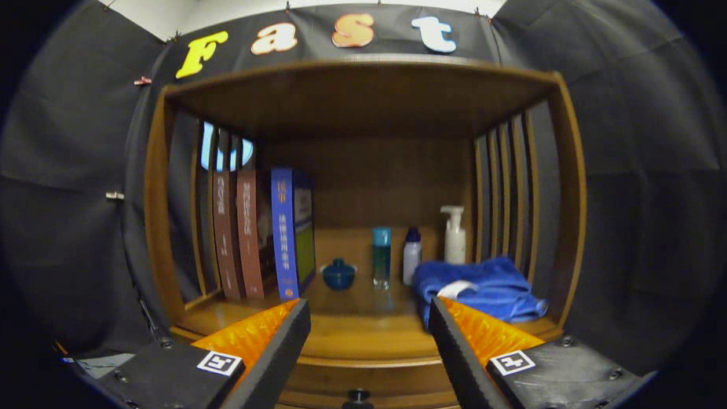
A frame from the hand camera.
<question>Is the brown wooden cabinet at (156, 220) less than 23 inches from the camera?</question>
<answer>yes</answer>
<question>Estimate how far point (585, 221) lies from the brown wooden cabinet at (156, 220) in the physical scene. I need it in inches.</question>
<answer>21.2 inches</answer>
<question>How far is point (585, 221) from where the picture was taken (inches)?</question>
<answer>8.6 inches</answer>
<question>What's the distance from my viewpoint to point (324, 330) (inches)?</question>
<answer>12.7 inches</answer>
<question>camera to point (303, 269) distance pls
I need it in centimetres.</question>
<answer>49.7 centimetres</answer>
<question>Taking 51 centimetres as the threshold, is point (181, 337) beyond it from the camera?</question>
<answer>no</answer>
